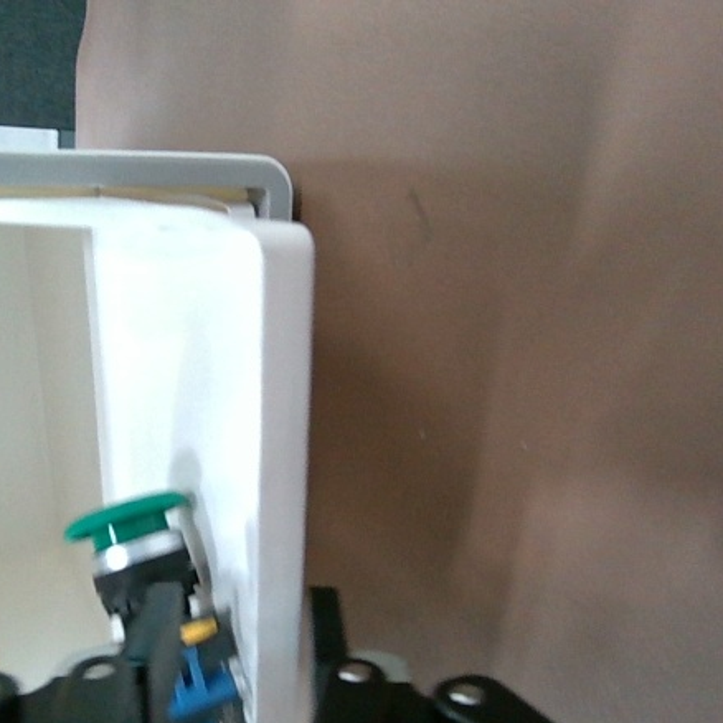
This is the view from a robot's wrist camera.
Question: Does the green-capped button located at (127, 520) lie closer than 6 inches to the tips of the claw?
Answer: Yes.

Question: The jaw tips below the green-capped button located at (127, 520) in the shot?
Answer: Yes.

